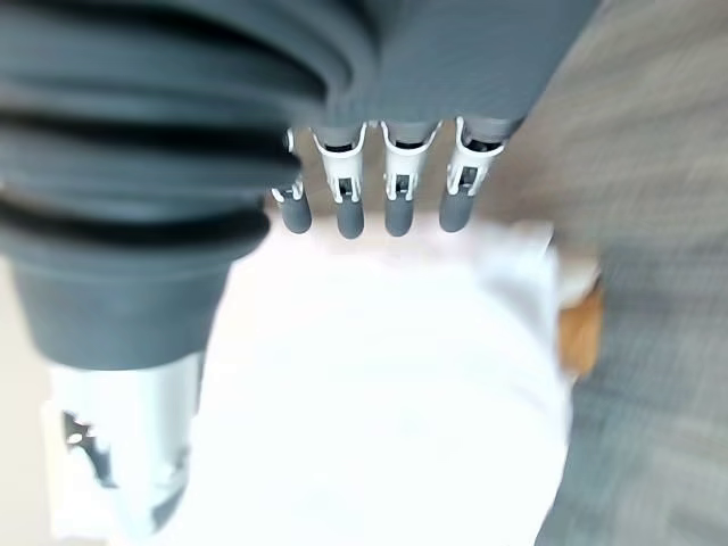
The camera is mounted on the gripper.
<question>Report the point-to-point distance between the spot at column 46, row 243 and the spot at column 600, row 404. Report lengths in cm. A rough figure will do. Tell me briefly.</question>
<answer>Just about 71 cm.</answer>
<question>Report the point-to-point distance between the spot at column 138, row 378 and the spot at column 584, row 34. Report lengths in cm. A rough figure will do. Tell me briefly.</question>
<answer>Just about 82 cm.</answer>
<question>Report the point-to-point distance between the spot at column 38, row 325 and the spot at column 137, row 149. Report lengths in cm. A rough figure will do. Tell me briefly.</question>
<answer>Just about 6 cm.</answer>
<question>The spot at column 46, row 243 vs the spot at column 600, row 404: is the first one nearer the camera?</question>
<answer>Yes</answer>
<question>What distance is the spot at column 137, row 149 from the camera at (cm)? A rough figure will do. Tell me briefly.</question>
<answer>Estimated at 6 cm.</answer>
